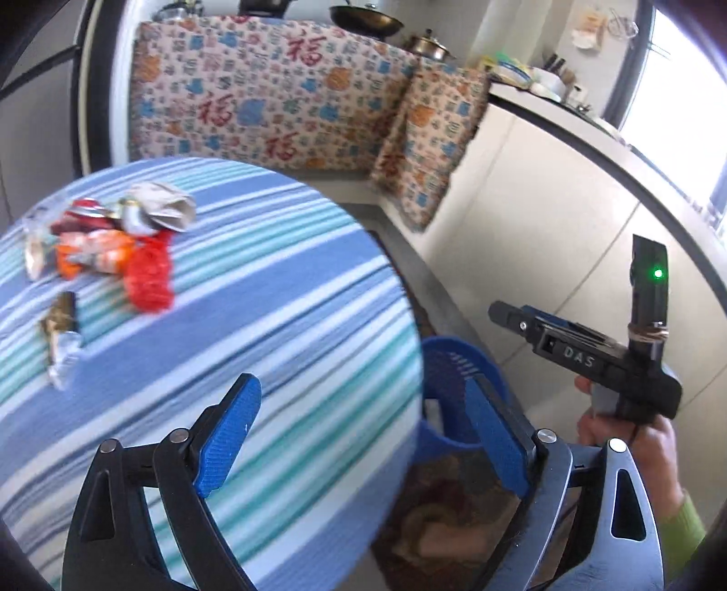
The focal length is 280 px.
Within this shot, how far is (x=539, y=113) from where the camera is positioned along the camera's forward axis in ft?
1.51

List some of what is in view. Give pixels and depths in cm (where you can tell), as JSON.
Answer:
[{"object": "small dark wrapper", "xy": [62, 325]}, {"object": "round striped table", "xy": [273, 328], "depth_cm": 23.4}, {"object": "patterned cloth", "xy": [273, 105], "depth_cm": 67.1}]

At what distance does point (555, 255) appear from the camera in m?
0.55

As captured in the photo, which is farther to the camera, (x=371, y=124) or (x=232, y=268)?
(x=371, y=124)

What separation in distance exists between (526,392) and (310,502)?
0.73 metres

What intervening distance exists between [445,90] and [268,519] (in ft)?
3.37

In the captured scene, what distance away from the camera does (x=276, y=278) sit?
0.27m

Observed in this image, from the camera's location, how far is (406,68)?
2.312 feet

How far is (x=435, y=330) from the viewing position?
3.190ft

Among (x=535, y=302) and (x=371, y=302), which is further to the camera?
(x=535, y=302)

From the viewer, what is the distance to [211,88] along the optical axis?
54.2 centimetres

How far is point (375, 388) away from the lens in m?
0.22

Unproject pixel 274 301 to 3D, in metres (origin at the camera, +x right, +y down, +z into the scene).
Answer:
(-0.081, 0.004, 0.253)

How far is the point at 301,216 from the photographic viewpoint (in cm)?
36.1

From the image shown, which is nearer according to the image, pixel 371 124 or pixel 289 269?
pixel 289 269

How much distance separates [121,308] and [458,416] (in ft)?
2.31

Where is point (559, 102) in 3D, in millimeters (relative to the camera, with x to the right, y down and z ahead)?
(483, -469, 412)

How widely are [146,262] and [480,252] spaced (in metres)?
0.80
